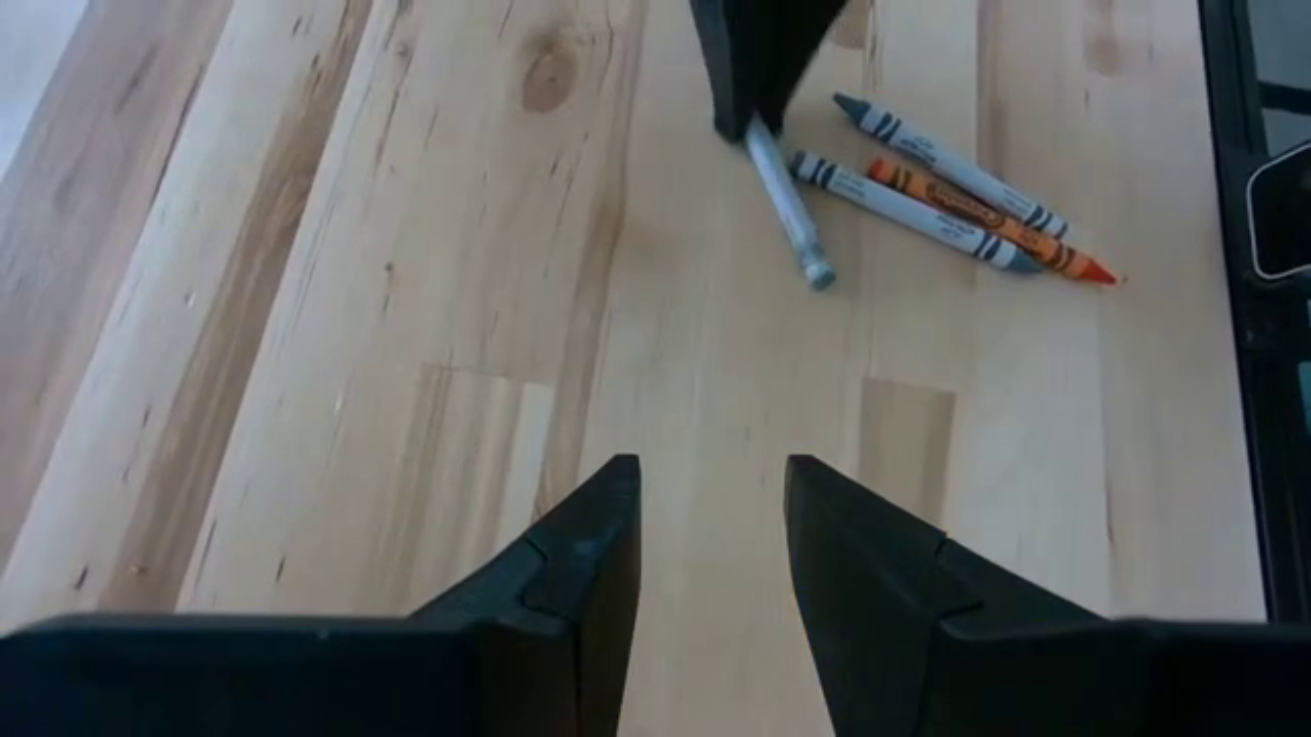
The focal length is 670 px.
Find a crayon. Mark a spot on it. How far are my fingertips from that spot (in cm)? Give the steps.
Where the fingertips would meet: at (721, 489), depth ≈ 11.0 cm
Crayon: at (822, 172), depth ≈ 22.3 cm
Ahead = object depth - fingertip depth = 22.3 - 11.0 = 11.3 cm
Right of the fingertips ≈ 4.5 cm
Down from the fingertips ≈ -8.7 cm
Straight-line distance = √(ahead² + right² + down²) = √(11.3² + 4.5² + (-8.7)²) = 15.0 cm
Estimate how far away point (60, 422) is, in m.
0.183
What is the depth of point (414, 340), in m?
0.200
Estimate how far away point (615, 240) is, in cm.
21.6
